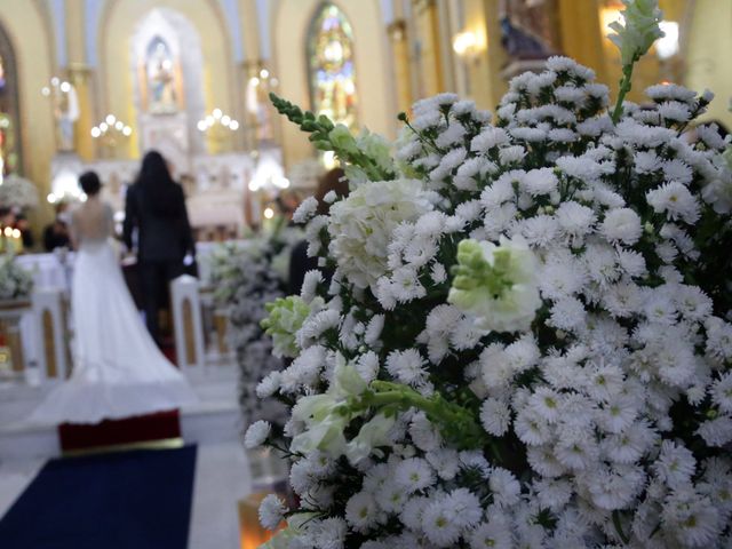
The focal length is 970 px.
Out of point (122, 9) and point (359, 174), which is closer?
point (359, 174)

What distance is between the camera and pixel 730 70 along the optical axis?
6625mm

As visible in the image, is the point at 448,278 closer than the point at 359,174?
Yes

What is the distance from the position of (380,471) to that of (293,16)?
1979cm

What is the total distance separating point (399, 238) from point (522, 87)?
14.6 inches

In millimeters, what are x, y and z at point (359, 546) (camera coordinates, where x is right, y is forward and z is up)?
(-7, 1089, -306)

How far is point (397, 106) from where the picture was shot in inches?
737

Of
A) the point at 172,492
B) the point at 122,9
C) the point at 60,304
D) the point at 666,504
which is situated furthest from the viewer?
the point at 122,9

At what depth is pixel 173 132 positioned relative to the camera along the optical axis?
18875mm

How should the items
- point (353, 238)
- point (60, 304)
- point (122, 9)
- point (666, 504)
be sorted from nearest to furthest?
point (666, 504) → point (353, 238) → point (60, 304) → point (122, 9)

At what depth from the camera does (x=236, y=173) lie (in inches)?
712

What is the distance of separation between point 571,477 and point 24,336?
9405 mm

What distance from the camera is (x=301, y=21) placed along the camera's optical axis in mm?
19969

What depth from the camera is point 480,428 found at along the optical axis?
0.99 metres

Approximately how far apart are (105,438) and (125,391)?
0.38 m

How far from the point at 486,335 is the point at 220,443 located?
6.07 meters

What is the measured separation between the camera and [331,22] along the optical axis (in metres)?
20.1

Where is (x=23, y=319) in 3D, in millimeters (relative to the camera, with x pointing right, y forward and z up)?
(-3317, 9359, -437)

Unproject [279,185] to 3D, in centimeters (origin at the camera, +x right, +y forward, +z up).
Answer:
(-155, 1738, 159)

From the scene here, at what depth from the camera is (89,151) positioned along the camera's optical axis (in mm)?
18562

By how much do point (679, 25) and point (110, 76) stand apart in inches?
560

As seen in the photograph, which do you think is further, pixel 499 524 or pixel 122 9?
pixel 122 9

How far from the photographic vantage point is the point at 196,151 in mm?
19203
